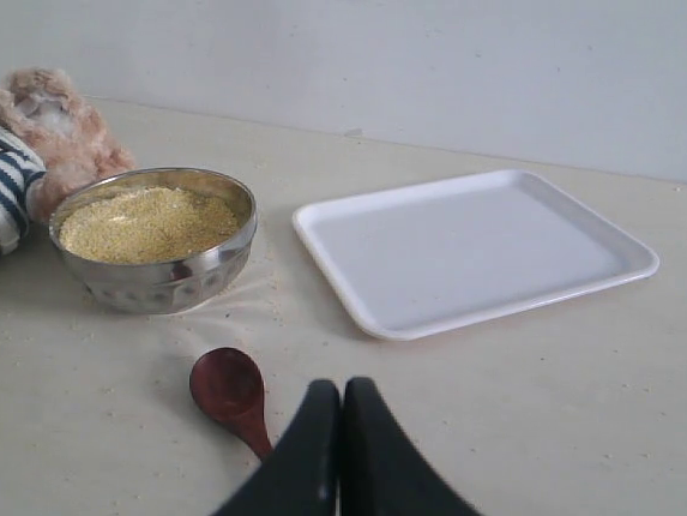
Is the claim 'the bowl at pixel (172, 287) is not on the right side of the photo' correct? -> yes
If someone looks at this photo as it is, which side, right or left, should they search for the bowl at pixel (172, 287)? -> left
